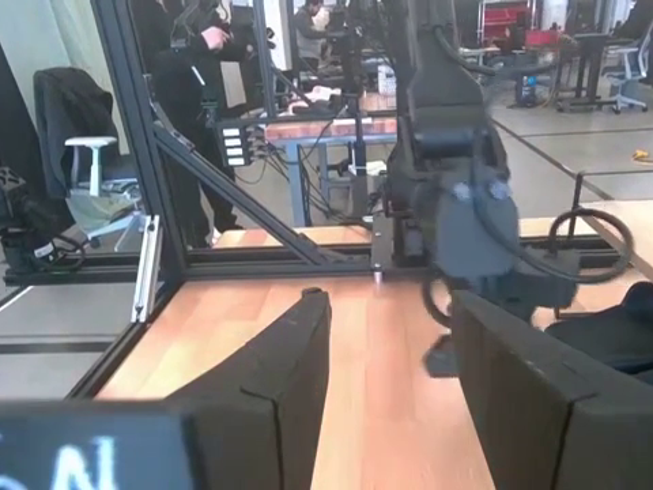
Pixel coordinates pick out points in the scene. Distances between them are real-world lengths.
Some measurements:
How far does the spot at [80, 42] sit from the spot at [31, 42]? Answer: approx. 26.1cm
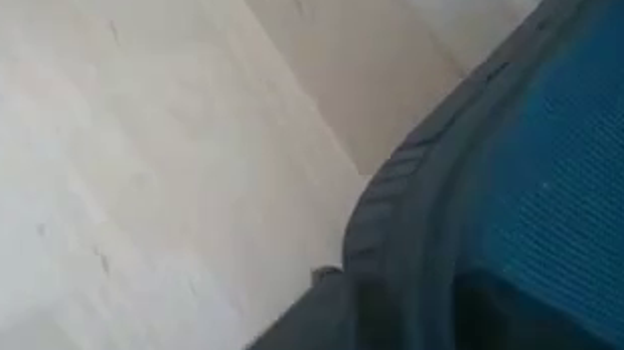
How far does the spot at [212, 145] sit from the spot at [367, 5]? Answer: approx. 6.9cm
